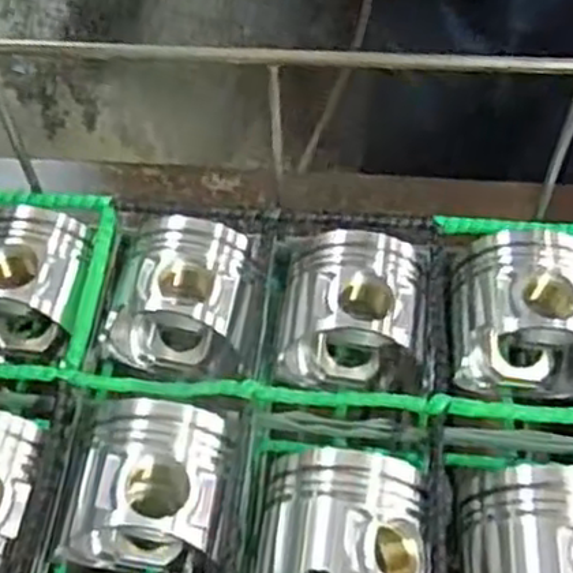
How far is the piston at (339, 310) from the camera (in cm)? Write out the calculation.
Opposite edges: (347, 228), (347, 389)
Real size ≈ 12.5 cm
Size in the image = 389 − 228 = 161 px
Focal length ≈ 860 px
Depth = focal length × real size / size in the image = 860 × 12.5 / 161 = 66.8 cm
